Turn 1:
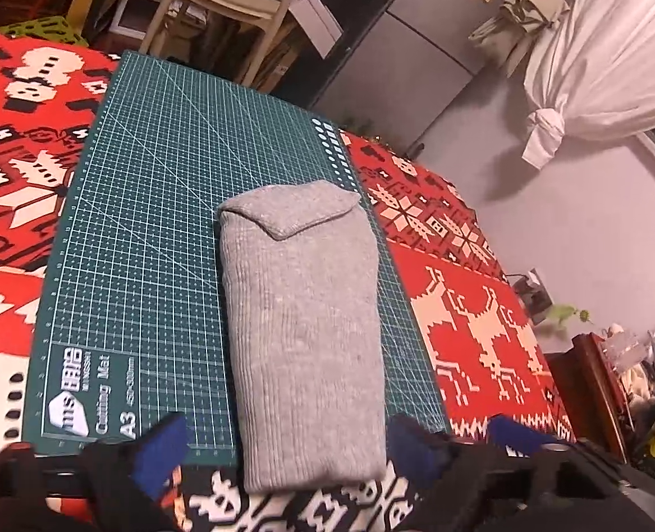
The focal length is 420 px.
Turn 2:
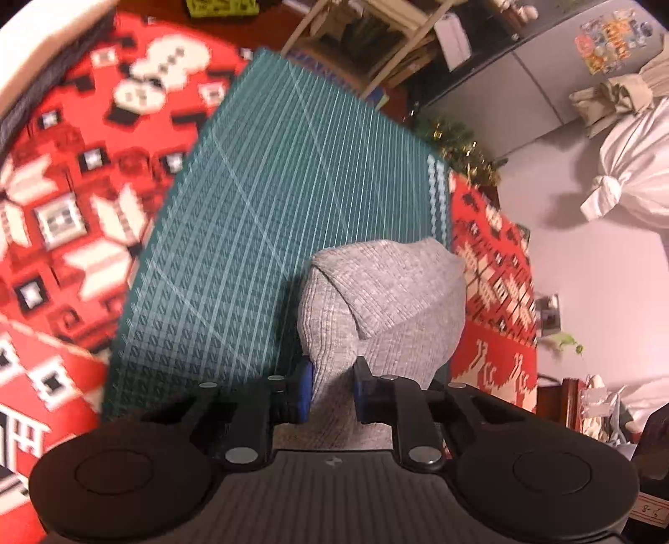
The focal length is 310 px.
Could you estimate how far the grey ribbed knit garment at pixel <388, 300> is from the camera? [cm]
About 17.0 cm
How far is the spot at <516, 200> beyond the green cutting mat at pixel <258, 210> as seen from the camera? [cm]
About 112.7 cm
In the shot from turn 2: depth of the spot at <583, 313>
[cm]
About 93.7 cm
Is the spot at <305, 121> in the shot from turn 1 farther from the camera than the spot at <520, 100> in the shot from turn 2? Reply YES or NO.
NO
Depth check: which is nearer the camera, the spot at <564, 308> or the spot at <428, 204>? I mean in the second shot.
The spot at <428, 204>
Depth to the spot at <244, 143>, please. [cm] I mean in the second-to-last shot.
About 40.6 cm
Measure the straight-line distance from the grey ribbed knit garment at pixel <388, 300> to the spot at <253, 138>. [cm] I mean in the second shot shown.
About 18.4 cm
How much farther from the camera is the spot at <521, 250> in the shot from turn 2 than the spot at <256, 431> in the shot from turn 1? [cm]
29.5 cm
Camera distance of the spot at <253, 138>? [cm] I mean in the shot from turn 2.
About 24.0 cm
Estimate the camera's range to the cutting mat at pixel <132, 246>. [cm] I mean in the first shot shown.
About 24.9 cm
